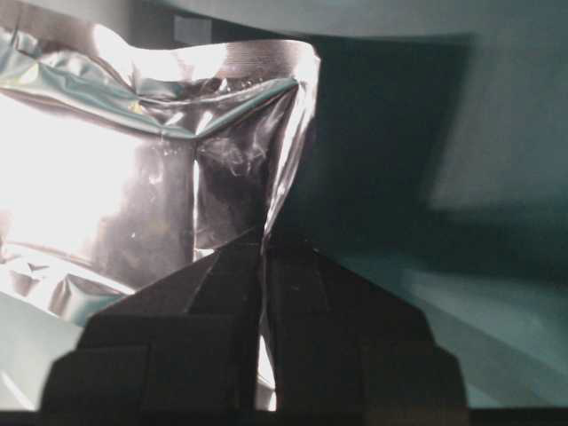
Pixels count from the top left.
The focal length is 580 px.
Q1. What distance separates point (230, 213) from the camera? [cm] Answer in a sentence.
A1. Seen from the camera, point (230, 213) lies at a depth of 15.3 centimeters.

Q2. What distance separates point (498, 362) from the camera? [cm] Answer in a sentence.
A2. Seen from the camera, point (498, 362) lies at a depth of 11.8 centimeters.

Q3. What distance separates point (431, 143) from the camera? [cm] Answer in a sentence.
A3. Seen from the camera, point (431, 143) lies at a depth of 11.7 centimeters.

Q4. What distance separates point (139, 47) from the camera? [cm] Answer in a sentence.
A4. Seen from the camera, point (139, 47) lies at a depth of 17.5 centimeters.

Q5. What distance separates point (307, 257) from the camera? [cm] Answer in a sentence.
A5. Seen from the camera, point (307, 257) lies at a depth of 12.0 centimeters.

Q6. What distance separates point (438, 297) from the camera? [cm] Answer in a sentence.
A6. Seen from the camera, point (438, 297) lies at a depth of 12.5 centimeters.

